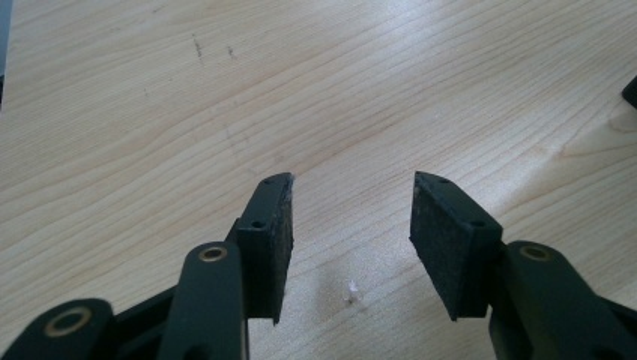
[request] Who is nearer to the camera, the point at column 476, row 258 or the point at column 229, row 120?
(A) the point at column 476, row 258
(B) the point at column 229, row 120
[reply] A
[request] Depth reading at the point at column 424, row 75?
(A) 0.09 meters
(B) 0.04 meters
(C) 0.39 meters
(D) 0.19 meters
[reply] D
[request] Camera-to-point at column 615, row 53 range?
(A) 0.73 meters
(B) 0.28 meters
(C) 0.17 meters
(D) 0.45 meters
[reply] C
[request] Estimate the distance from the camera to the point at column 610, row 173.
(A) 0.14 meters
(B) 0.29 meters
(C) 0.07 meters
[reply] A
